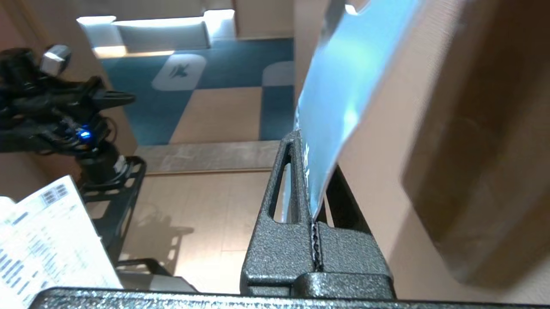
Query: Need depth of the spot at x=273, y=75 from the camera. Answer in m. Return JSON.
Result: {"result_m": 2.24}
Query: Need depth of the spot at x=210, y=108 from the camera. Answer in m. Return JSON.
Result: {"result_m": 1.94}
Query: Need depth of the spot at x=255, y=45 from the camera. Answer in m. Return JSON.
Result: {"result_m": 2.77}
